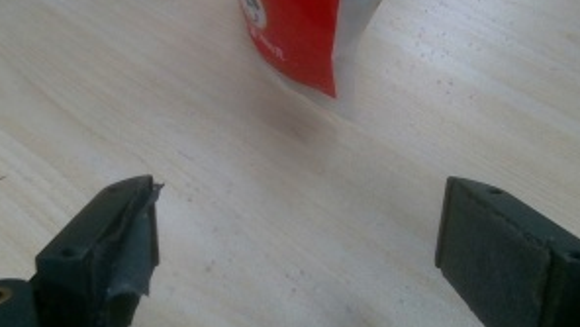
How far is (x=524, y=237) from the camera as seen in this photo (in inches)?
2.89

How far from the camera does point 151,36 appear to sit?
0.623ft

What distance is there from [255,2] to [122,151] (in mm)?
72

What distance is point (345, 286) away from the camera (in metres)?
0.137

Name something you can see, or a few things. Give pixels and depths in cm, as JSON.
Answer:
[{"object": "bag", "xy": [304, 4], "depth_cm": 13.3}]

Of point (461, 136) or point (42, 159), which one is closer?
point (42, 159)

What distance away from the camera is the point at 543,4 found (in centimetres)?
23.1

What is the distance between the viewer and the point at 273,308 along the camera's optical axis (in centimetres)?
13.1

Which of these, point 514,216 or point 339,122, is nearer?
point 514,216

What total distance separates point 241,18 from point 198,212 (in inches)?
4.07

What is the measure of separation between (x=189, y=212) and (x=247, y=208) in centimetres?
2.0

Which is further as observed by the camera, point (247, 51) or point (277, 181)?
point (247, 51)

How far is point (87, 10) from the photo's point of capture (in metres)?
0.195

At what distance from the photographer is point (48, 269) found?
61 millimetres

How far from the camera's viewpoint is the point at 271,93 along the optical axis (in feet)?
0.585

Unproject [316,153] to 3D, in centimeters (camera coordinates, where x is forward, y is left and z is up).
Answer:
(16.4, -1.0, 0.4)

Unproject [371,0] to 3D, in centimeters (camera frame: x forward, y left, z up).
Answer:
(13.5, -2.5, 5.0)

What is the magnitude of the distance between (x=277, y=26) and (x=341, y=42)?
0.023 meters
